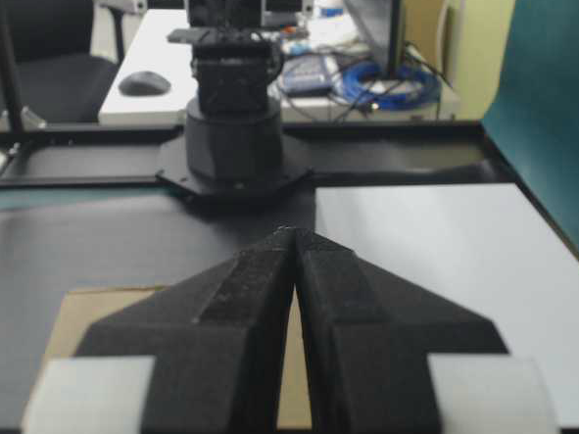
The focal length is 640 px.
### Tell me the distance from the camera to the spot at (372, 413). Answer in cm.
Roughly 7.5 centimetres.

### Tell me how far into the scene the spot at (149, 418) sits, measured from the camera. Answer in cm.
Roughly 7.8 centimetres.

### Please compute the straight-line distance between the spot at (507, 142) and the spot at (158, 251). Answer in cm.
Roughly 48.6 centimetres.

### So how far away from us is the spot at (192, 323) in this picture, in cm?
Roughly 8.9 centimetres.

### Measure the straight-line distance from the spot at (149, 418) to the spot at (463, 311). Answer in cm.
Roughly 4.6 centimetres.

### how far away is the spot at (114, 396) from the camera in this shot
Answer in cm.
Roughly 7.8 centimetres.

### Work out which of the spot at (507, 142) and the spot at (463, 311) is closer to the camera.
The spot at (463, 311).

